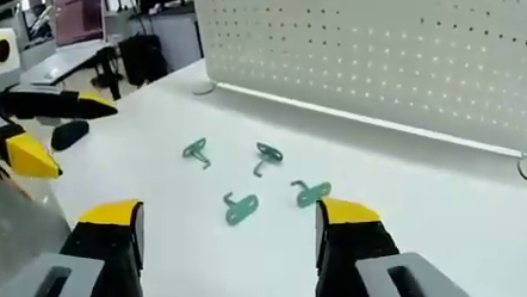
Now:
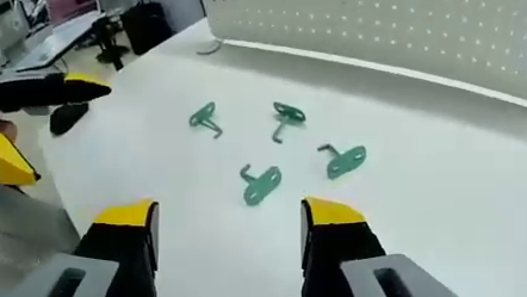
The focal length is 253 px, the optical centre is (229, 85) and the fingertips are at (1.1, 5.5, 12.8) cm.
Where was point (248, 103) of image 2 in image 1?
[235, 141]
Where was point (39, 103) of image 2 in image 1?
[53, 115]
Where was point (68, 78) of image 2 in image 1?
[81, 96]
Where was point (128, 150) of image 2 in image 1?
[125, 172]
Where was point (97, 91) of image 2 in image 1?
[105, 111]
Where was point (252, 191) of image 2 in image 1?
[232, 213]
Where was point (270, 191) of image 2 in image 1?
[248, 215]
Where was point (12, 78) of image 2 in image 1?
[30, 89]
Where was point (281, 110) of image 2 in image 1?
[263, 149]
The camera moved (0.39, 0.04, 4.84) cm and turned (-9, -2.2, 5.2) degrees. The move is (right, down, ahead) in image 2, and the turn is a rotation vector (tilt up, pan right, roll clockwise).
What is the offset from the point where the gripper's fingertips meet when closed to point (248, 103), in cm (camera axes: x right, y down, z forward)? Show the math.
Same point in image 1: (235, 141)
Lens distortion: small
Corrected for the turn = (235, 141) rotated by (9, 2.2, -5.2) degrees = (248, 99)
Disparity in y = 99 - 103 = -4 px, too small to triangulate
Estimated depth ≈ 35.0 cm
Right of the camera = (x - centre x) × depth / focal length = (248 - 229) × 35.0 / 253 = 2.6 cm
Down from the camera = (y - centre y) × depth / focal length = (103 - 85) × 35.0 / 253 = 2.5 cm
Offset = (right, down, depth) - fingertips = (2.6, 2.5, 35.0) - (1.1, 5.5, 12.8) = (1.5, -3.0, 22.2) cm
Is that point where the fingertips would close? no
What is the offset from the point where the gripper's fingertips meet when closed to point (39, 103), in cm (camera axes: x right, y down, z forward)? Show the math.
Same point in image 1: (53, 115)
Lens distortion: too large to triangulate
Estimated depth ≈ 19.1 cm
Right of the camera ≈ -18.1 cm
Down from the camera ≈ 1.7 cm
Offset = (right, down, depth) - fingertips = (-18.1, 1.7, 19.1) - (1.1, 5.5, 12.8) = (-19.2, -3.8, 6.3) cm
Is that point where the fingertips would close? no
